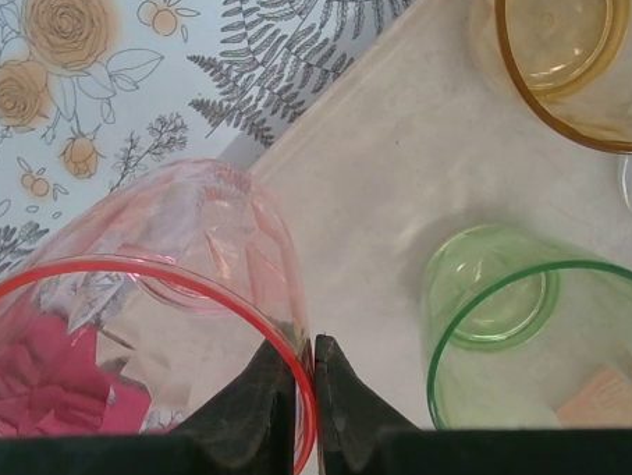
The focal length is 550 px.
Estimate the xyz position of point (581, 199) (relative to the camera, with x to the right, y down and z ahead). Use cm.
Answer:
(11.8, -1.7, 24.8)

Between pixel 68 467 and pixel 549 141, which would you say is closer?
pixel 68 467

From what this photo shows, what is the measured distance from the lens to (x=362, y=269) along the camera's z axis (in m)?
0.260

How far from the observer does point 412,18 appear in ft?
0.752

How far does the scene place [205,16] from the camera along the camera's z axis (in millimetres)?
235

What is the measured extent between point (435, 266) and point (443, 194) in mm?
34

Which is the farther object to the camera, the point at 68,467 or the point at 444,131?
the point at 444,131

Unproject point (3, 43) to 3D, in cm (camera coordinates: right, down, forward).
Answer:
(-13.8, -8.5, 24.0)

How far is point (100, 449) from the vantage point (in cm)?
3.2

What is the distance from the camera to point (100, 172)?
0.835 ft

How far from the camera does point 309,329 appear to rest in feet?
0.886

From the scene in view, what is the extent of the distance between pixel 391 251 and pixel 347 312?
37 millimetres

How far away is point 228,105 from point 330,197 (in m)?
0.061

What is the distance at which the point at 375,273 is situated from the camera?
0.260m

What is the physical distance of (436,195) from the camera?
0.818 ft

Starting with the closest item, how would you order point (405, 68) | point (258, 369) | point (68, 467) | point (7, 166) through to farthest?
1. point (68, 467)
2. point (258, 369)
3. point (405, 68)
4. point (7, 166)

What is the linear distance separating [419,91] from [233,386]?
17.5 centimetres

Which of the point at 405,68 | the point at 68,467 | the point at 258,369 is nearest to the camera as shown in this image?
the point at 68,467

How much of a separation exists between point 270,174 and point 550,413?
16.4cm

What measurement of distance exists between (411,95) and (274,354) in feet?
0.507

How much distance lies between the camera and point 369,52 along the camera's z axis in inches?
9.09

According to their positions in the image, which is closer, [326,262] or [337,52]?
[337,52]

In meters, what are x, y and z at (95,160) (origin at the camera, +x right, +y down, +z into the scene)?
(-0.103, -0.036, 0.253)
